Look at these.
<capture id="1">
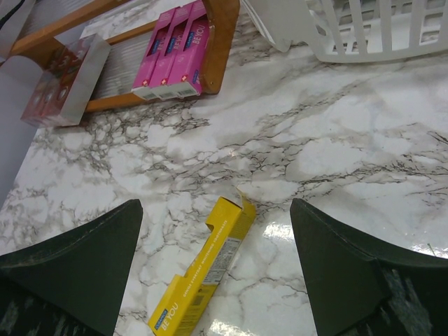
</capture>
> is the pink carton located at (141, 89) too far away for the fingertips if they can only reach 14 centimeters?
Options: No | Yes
Yes
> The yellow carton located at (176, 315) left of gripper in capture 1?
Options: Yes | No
Yes
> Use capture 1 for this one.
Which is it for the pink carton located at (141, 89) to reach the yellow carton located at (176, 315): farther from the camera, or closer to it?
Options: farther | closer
closer
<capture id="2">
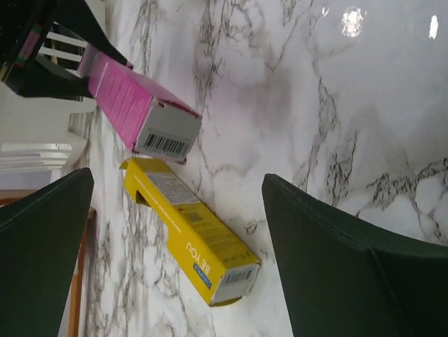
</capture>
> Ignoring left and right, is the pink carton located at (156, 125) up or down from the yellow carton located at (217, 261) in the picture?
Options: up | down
up
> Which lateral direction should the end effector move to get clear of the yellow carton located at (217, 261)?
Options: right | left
left
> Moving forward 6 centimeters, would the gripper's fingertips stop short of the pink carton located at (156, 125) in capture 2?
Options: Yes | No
No
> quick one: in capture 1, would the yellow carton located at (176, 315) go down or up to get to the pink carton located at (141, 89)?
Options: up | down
up
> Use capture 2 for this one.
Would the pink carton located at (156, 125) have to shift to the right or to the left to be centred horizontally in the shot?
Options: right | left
right
